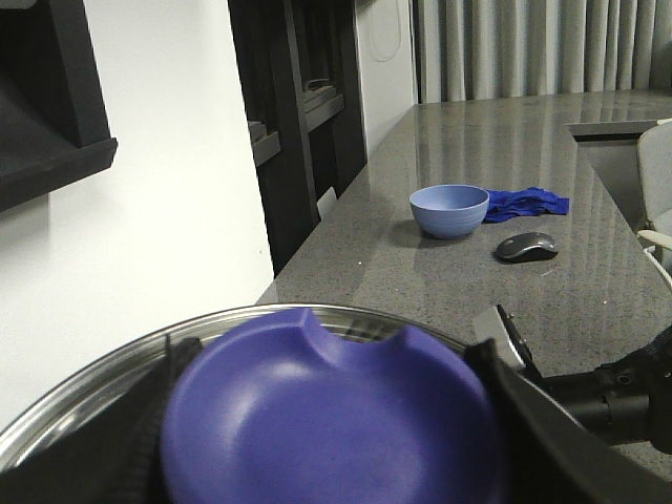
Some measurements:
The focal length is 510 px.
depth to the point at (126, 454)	68 mm
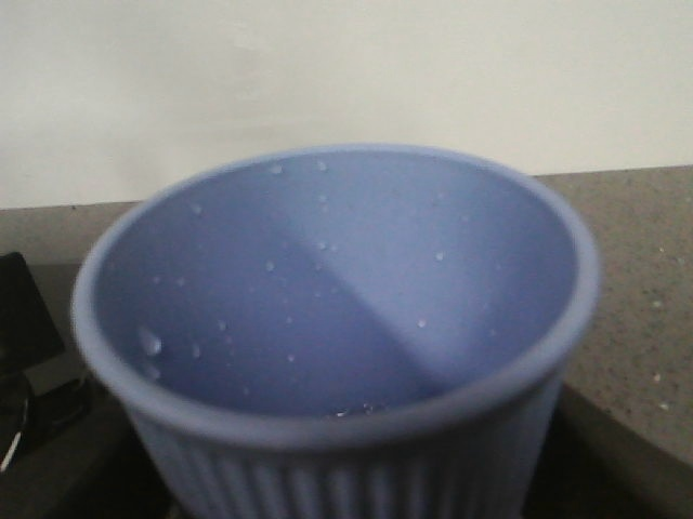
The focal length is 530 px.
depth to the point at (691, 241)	300 mm
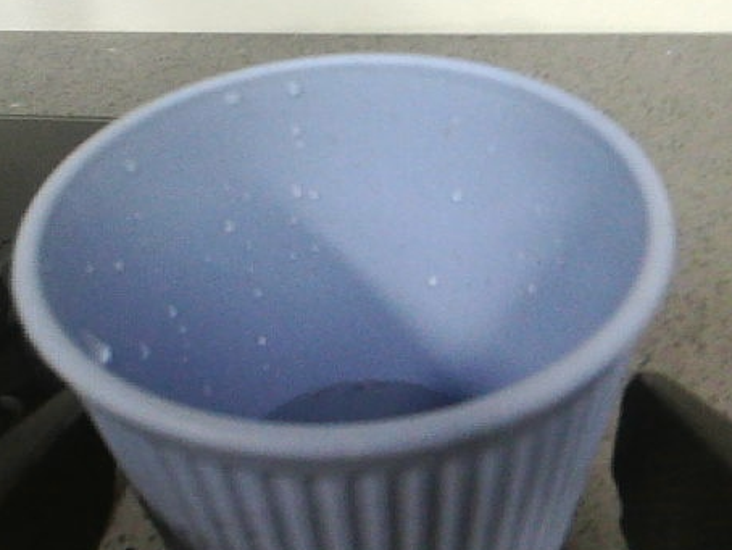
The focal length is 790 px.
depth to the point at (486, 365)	134 mm
